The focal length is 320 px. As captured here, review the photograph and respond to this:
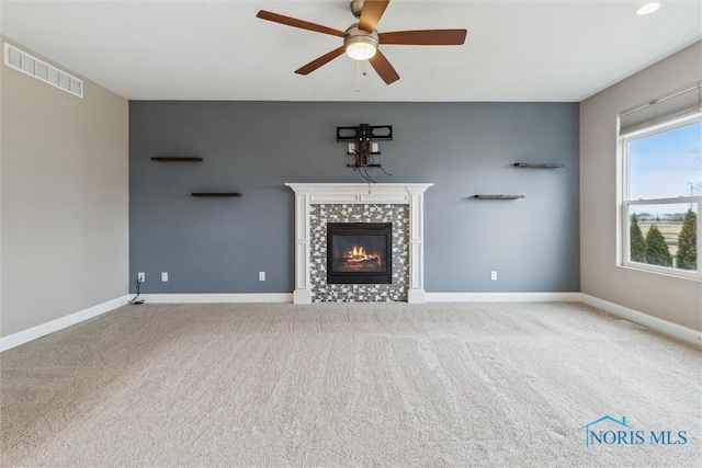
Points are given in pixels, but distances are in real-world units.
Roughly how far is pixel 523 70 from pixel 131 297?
5355 millimetres

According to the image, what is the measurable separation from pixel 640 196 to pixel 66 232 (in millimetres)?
6113

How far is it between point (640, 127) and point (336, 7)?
3349 millimetres

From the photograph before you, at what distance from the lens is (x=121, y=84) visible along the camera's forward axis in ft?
12.2

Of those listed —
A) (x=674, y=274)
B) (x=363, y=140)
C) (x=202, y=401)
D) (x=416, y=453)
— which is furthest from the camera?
(x=363, y=140)

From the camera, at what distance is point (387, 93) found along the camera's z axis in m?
3.98

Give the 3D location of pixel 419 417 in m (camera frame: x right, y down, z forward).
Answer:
(0.38, 1.02, 1.81)

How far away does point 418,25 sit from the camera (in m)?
2.57

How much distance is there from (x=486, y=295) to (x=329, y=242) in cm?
220

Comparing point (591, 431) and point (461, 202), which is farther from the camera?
point (461, 202)

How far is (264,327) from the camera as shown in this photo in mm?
3330

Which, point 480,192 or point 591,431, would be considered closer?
point 591,431

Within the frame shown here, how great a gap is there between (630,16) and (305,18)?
2458mm

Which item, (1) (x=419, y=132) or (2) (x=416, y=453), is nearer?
(2) (x=416, y=453)

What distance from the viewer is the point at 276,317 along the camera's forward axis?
366 cm

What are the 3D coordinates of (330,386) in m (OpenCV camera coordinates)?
(-0.13, 1.01, 2.14)

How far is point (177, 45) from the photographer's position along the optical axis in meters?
2.84

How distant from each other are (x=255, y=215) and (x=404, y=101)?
2.48 metres

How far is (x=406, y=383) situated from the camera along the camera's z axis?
219 cm

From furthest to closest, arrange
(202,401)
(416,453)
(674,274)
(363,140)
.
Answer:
(363,140)
(674,274)
(202,401)
(416,453)

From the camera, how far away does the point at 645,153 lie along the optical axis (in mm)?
3465

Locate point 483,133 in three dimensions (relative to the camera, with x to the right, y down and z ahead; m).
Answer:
(1.76, -1.34, 4.31)

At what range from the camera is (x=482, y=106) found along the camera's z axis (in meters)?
4.29
